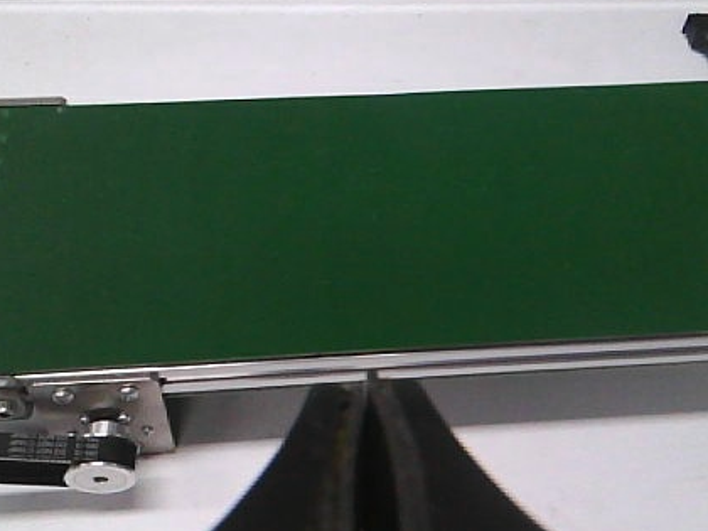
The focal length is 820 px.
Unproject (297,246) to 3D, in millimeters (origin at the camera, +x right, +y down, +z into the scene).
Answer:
(-25, -8, 360)

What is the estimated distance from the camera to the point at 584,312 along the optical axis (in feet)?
1.122

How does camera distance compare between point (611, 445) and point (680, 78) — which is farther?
point (680, 78)

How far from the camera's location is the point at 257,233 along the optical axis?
1.192 ft

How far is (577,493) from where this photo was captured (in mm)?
370

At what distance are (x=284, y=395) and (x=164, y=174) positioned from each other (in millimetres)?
118

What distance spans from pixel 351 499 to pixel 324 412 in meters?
0.021

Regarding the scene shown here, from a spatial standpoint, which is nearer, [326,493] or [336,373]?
[326,493]

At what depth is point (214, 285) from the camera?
346 mm

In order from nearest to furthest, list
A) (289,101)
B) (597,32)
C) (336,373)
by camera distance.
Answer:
(336,373), (289,101), (597,32)

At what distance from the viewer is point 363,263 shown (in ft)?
1.164

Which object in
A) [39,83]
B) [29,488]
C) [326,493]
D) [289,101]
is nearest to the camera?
[326,493]

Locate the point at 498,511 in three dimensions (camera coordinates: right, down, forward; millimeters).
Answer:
(14, 24, 80)

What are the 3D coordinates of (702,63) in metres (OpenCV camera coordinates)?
(0.229, -0.133, 0.543)

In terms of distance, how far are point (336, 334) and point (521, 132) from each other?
0.147m

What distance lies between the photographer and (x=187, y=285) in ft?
1.135

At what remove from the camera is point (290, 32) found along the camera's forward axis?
0.551 m

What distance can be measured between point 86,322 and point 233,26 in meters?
0.286

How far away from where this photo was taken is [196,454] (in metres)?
0.376

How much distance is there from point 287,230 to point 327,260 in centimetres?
2.5

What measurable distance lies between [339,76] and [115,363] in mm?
271

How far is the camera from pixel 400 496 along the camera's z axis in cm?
8.4

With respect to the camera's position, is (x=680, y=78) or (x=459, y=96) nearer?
(x=459, y=96)
